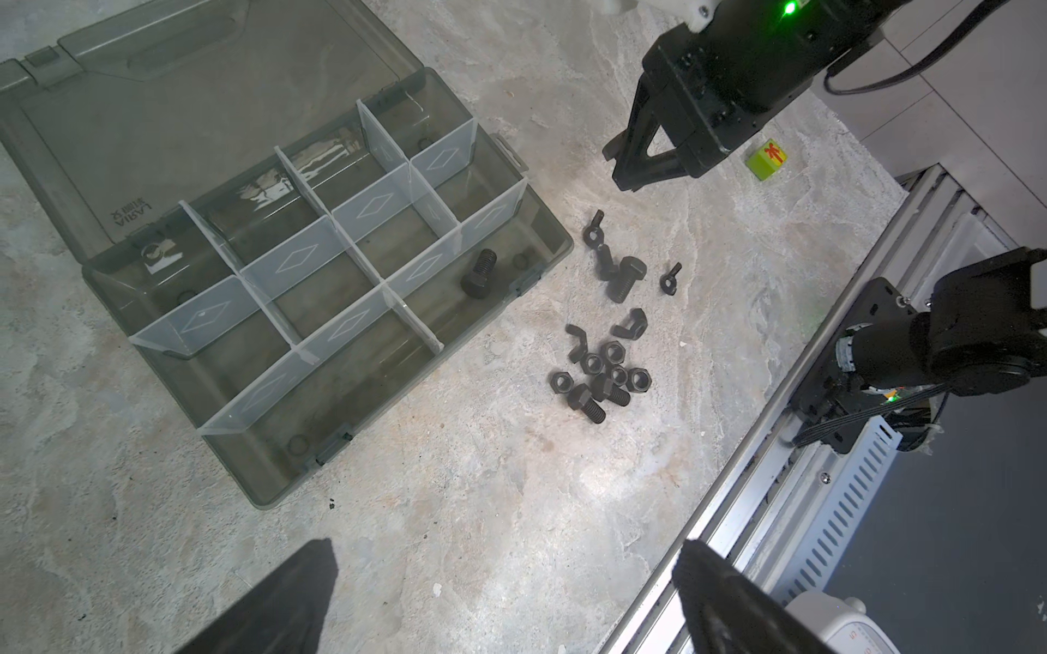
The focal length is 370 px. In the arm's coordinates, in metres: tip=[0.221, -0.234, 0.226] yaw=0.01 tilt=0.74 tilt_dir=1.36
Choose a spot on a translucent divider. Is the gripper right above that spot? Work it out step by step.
Translucent divider: pixel (194, 323)
Going straight down, the gripper lands at: (457, 478)
Offset right in the picture ≈ -0.188 m
Offset up in the picture ≈ 0.104 m
Picture right, in the arm's axes = (cos(yaw), sin(yaw)) = (cos(0.01), sin(0.01)) = (1.000, 0.010)
Picture up, in the arm's axes = (-sin(yaw), cos(yaw)) = (-0.010, 1.000)
Move = offset right × picture right + offset up × picture up = -0.188 × (1.000, 0.010) + 0.104 × (-0.010, 1.000) = (-0.189, 0.102) m
Target = tip + move = (0.221, -0.234) + (-0.189, 0.102) = (0.032, -0.132) m
Distance to move = √((-0.189)² + 0.102²) = 0.215 m
Lined up (within 0.02 m)? 0.215 ≥ 0.02, so no
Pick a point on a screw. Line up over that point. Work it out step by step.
Screw: pixel (630, 268)
Going straight down, the gripper lands at: (457, 478)
Offset right in the picture ≈ 0.157 m
Offset up in the picture ≈ 0.176 m
Picture right, in the arm's axes = (cos(yaw), sin(yaw)) = (cos(0.01), sin(0.01)) = (1.000, 0.010)
Picture up, in the arm's axes = (-sin(yaw), cos(yaw)) = (-0.010, 1.000)
Move = offset right × picture right + offset up × picture up = 0.157 × (1.000, 0.010) + 0.176 × (-0.010, 1.000) = (0.155, 0.178) m
Target = tip + move = (0.221, -0.234) + (0.155, 0.178) = (0.376, -0.056) m
Distance to move = √(0.155² + 0.178²) = 0.236 m
Lined up already (within 0.02 m)? 0.236 ≥ 0.02, so no
